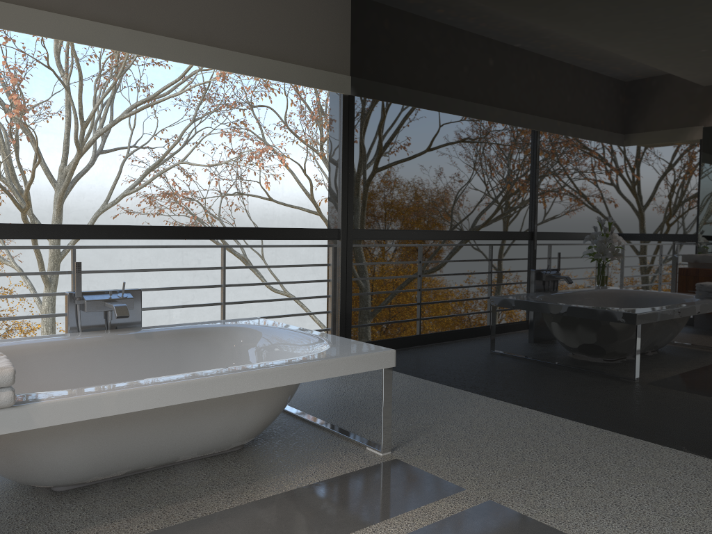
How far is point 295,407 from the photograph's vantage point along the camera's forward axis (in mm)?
3725

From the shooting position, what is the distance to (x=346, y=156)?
201 inches

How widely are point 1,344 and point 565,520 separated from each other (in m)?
2.63

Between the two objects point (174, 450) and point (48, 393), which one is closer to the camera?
point (48, 393)

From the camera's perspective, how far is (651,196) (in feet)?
10.4

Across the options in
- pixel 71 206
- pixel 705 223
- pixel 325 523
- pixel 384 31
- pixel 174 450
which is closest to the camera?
pixel 325 523

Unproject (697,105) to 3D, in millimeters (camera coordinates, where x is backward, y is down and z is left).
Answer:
(-2980, -752, -1649)

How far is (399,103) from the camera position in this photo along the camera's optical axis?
461 cm

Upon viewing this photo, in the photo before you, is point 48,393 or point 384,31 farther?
point 384,31

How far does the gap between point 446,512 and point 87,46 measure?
5140 millimetres

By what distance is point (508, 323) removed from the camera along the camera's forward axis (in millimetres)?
3876

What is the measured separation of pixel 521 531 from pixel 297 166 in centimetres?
533

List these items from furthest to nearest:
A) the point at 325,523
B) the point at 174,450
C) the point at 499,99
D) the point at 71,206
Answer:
1. the point at 71,206
2. the point at 499,99
3. the point at 174,450
4. the point at 325,523

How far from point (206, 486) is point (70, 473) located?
0.53 meters

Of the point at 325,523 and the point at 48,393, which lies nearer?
the point at 48,393

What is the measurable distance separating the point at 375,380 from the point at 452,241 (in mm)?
1133

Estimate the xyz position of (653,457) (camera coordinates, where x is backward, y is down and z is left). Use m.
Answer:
(-2.98, 0.95, -1.44)

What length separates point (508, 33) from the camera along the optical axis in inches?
151

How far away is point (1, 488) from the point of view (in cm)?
252

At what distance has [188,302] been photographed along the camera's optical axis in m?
5.81

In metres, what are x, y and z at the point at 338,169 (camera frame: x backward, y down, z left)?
(-9.63, -1.43, 0.28)

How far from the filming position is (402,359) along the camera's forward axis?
4643 mm

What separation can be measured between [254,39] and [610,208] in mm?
2766
